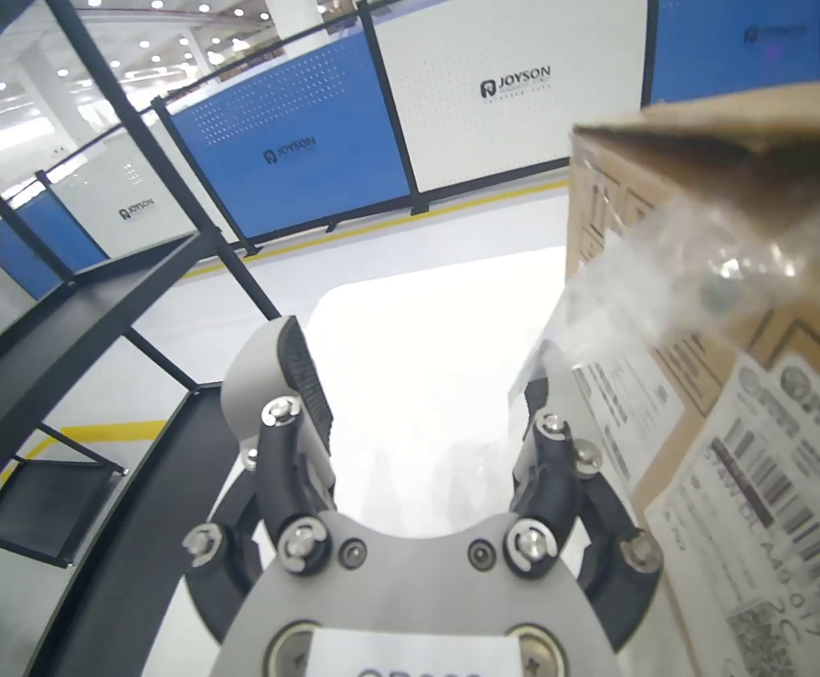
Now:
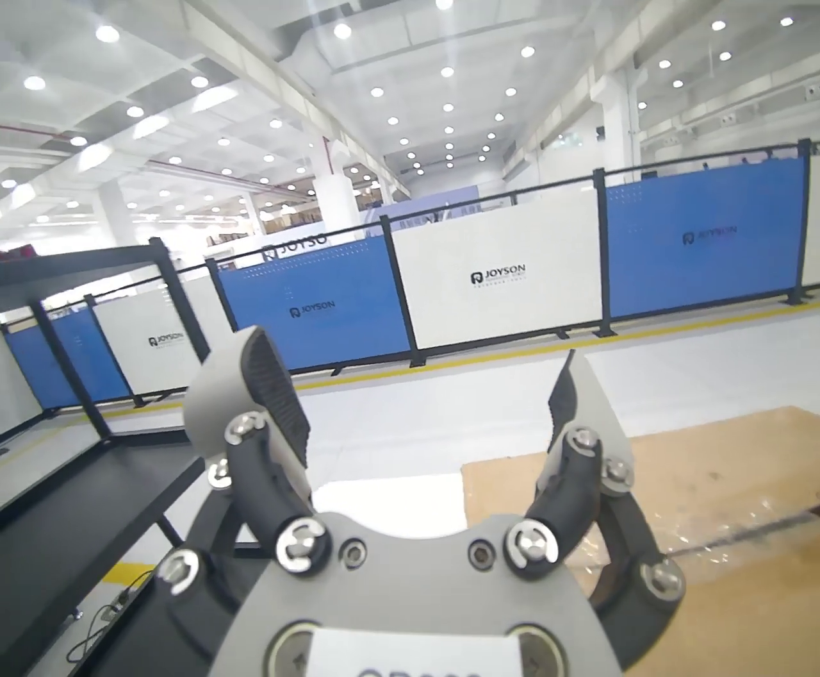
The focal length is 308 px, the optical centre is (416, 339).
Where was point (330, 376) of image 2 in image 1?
[323, 234]
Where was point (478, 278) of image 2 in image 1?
[489, 89]
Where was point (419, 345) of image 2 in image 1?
[420, 187]
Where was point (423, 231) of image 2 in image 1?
[416, 21]
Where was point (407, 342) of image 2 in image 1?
[406, 185]
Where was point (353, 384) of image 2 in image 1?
[348, 240]
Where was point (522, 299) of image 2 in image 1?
[545, 115]
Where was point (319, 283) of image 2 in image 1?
[293, 113]
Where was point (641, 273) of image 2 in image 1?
[688, 79]
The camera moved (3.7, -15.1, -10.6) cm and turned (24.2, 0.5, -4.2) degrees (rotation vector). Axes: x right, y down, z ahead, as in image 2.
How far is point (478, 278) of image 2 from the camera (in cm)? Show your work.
In image 1: (489, 89)
Lens distortion: too large to triangulate
Depth: about 235.5 cm
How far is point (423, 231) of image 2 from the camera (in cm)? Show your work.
In image 1: (416, 21)
Lens distortion: too large to triangulate
Depth: about 225.7 cm
